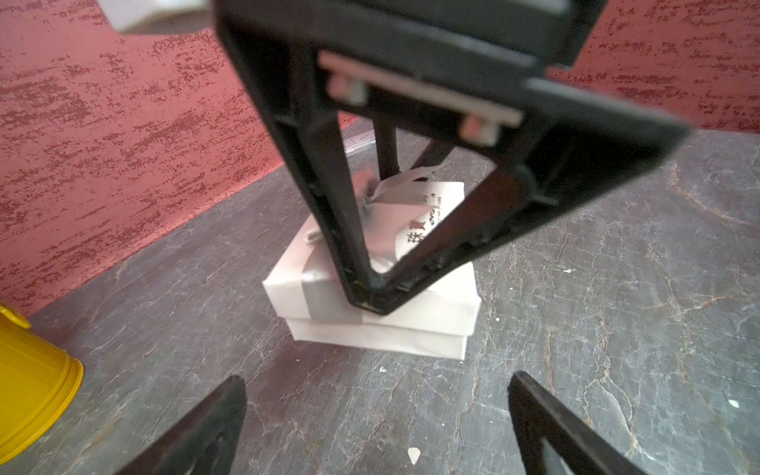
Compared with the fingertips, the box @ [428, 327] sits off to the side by 1.8 cm to the right.
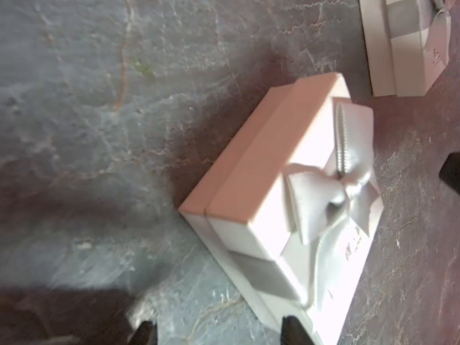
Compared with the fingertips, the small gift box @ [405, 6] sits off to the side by 11.9 cm to the right.
